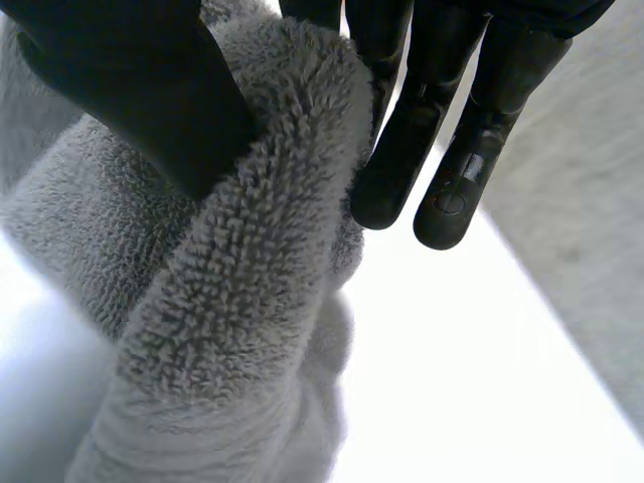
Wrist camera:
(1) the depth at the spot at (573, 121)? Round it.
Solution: Close to 0.59 metres.
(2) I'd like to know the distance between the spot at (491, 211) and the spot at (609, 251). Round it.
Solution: My estimate is 0.17 metres.
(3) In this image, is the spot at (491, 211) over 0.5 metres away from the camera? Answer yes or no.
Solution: Yes
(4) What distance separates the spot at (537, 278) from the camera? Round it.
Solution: It's 0.62 metres away.
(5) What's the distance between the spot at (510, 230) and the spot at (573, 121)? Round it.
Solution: It's about 0.19 metres.
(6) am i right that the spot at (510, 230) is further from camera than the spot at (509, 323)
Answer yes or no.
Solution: Yes
